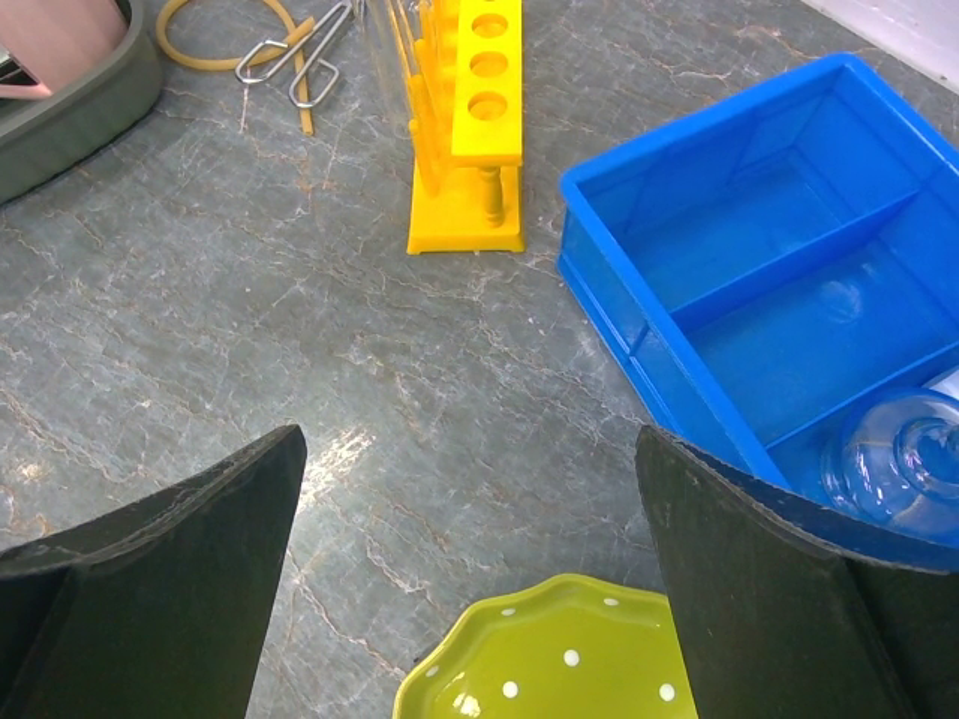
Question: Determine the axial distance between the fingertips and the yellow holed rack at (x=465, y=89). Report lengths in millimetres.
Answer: ~251 mm

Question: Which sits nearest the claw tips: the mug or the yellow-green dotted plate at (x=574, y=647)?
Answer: the yellow-green dotted plate

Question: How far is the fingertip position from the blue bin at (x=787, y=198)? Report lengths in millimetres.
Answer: ~355 mm

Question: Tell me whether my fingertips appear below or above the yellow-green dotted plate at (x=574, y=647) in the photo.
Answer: above

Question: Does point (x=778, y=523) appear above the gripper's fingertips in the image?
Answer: no

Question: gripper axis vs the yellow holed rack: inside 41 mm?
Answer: yes

